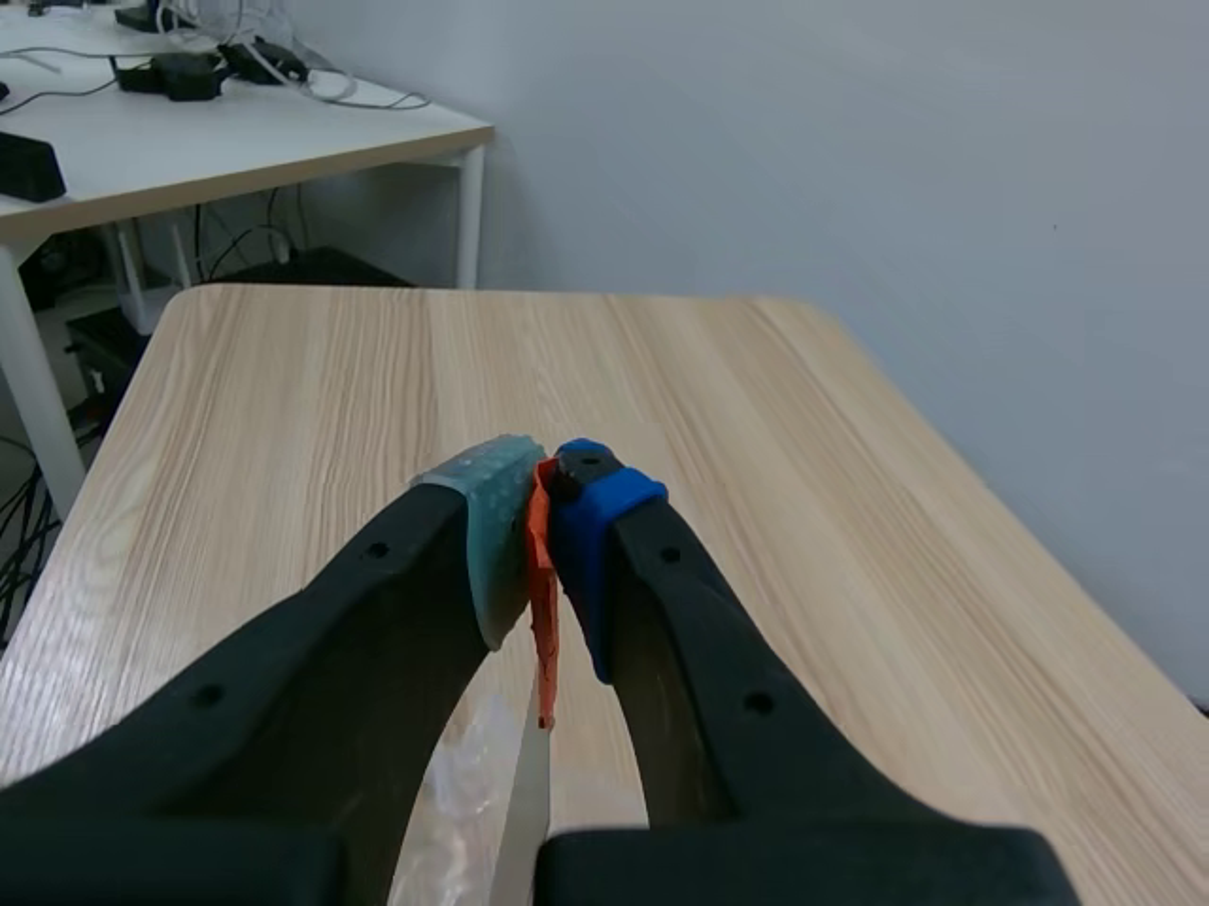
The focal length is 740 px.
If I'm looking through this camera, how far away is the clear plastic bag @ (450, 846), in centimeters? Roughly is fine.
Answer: 29 cm
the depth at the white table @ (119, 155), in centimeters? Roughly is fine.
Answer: 79 cm
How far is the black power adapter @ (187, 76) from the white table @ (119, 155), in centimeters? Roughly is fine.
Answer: 24 cm
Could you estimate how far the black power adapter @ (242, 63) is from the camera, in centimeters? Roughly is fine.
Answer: 106 cm
